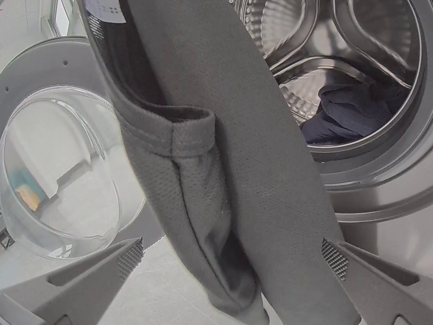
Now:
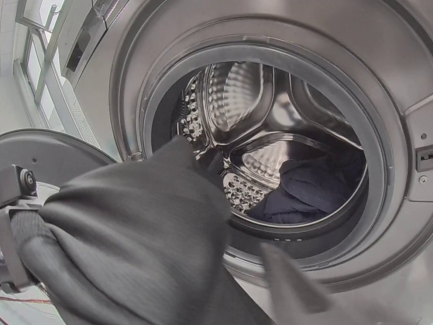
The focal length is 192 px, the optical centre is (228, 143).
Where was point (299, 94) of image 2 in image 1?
[344, 19]
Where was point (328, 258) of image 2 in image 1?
[374, 169]
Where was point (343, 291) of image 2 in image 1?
[382, 222]
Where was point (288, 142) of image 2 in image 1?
[329, 71]
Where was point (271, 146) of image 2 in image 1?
[311, 75]
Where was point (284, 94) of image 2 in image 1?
[327, 22]
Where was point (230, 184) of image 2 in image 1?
hidden
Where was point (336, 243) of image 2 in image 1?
[385, 153]
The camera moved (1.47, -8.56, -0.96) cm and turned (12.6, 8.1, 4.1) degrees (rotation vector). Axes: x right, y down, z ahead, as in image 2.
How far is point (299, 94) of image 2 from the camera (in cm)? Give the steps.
Same point in image 1: (344, 19)
Lens distortion: too large to triangulate
Estimated depth ≈ 40.1 cm
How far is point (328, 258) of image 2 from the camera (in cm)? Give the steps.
Same point in image 1: (374, 169)
Lens distortion: too large to triangulate
Estimated depth ≈ 20.8 cm
